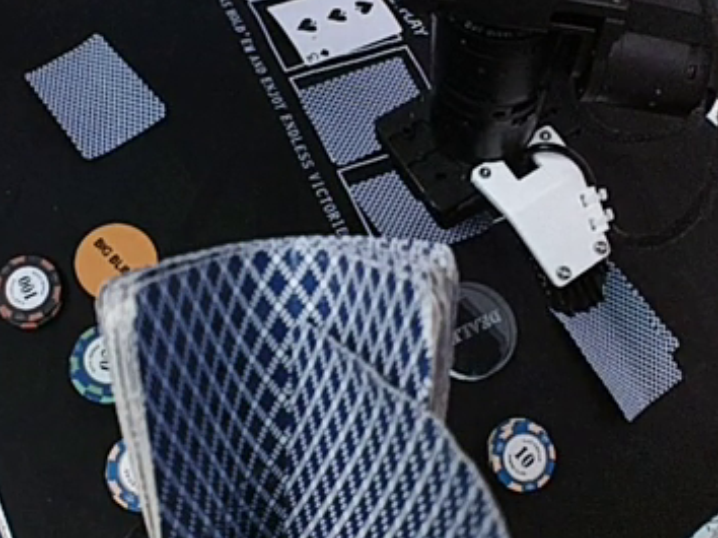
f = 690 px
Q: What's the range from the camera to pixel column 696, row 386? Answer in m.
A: 0.442 meters
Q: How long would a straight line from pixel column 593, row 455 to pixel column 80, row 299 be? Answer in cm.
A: 32.2 centimeters
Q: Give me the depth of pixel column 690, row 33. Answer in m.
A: 0.247 meters
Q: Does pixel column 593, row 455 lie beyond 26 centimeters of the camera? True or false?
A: True
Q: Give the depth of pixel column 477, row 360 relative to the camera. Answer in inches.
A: 16.2 inches
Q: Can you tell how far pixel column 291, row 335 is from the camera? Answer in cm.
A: 7.2 centimeters
